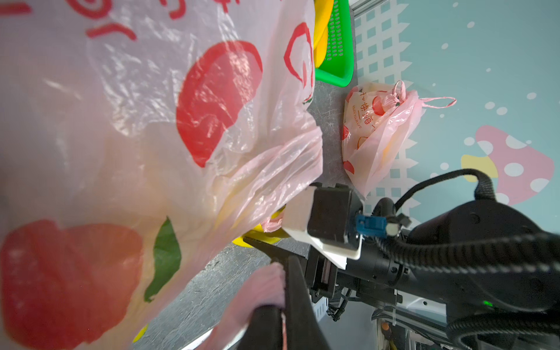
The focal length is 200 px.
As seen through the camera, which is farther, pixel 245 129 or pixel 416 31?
pixel 416 31

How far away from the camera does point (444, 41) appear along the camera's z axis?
0.584 meters

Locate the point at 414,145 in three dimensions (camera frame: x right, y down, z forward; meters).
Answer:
(0.427, -0.072, 0.632)

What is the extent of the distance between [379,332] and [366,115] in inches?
27.42

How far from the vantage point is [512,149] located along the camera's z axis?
1.613 ft

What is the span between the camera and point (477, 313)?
12.1cm

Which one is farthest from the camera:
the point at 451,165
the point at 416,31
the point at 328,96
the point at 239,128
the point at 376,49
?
the point at 376,49

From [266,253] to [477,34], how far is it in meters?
0.773

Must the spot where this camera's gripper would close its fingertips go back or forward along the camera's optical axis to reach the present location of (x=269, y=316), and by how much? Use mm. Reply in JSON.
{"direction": "back", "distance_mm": 33}

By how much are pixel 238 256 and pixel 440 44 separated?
0.779 metres

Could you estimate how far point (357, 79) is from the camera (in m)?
0.703

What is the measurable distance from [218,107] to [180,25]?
28mm

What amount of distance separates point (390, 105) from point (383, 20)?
429 millimetres

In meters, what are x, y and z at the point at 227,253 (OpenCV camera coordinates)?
(-0.077, 0.108, 0.269)

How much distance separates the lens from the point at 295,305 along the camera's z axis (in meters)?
0.067

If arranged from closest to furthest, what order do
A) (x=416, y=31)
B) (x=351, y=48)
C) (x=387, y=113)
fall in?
1. (x=351, y=48)
2. (x=387, y=113)
3. (x=416, y=31)

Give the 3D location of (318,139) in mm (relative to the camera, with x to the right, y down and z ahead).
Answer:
(25, -20, 136)

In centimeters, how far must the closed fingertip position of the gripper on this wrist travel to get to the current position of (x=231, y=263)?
20.5

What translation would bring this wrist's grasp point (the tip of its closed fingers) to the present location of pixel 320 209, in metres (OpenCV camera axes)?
(0.024, -0.027, 0.028)

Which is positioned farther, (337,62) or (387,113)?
(387,113)

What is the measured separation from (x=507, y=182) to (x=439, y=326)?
43.0cm

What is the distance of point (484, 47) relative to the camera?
0.526 meters

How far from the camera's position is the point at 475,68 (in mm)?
538

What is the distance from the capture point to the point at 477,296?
0.120 m

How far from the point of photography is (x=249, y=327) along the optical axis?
6.0 cm

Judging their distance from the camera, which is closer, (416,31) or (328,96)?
(328,96)

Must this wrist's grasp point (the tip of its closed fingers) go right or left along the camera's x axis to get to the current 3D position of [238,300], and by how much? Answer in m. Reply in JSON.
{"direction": "left", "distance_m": 0.017}
